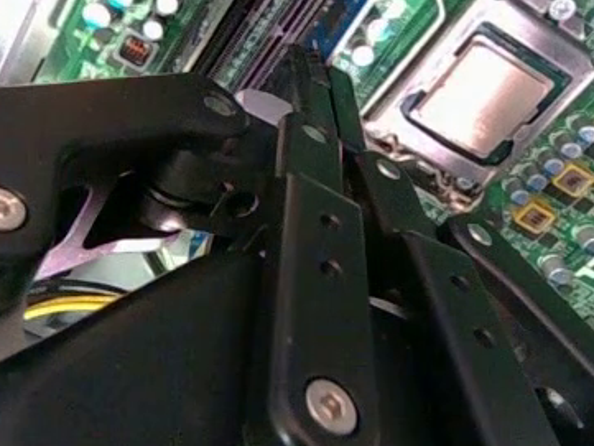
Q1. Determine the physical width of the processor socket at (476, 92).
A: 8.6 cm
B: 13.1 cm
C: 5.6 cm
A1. C: 5.6 cm

